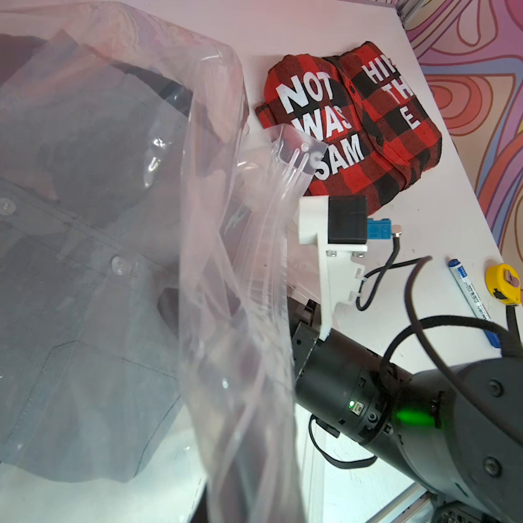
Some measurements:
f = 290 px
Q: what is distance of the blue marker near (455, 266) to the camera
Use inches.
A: 18.3 inches
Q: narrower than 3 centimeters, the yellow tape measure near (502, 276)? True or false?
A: false
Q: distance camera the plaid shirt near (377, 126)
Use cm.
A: 47.0 centimeters
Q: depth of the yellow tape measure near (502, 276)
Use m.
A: 0.487 meters
